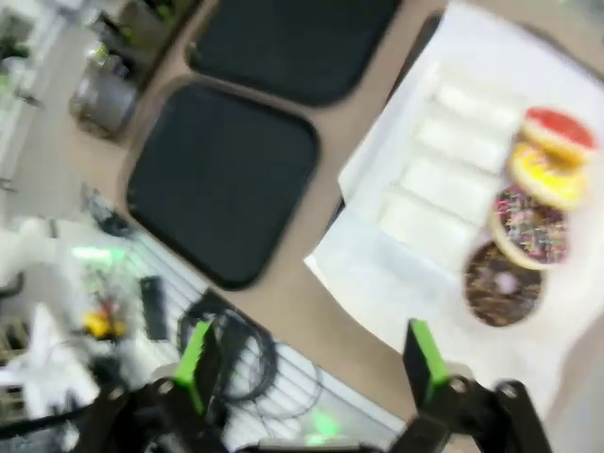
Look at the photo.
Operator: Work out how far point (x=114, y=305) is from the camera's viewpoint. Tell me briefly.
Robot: The distance between the lens and point (x=114, y=305) is 80.0 cm.
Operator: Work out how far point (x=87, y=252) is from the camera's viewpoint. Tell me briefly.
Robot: The distance between the lens and point (x=87, y=252) is 76.0 cm.
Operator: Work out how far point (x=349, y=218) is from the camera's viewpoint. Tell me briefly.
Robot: The distance between the lens and point (x=349, y=218) is 39.1 cm.
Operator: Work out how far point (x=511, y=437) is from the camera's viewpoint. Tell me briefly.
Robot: The distance between the lens and point (x=511, y=437) is 7.3 cm.
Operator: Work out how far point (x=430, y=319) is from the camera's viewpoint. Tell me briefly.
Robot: The distance between the lens and point (x=430, y=319) is 34.9 cm.
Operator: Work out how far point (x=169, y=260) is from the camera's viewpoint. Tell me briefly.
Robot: The distance between the lens and point (x=169, y=260) is 73.4 cm.
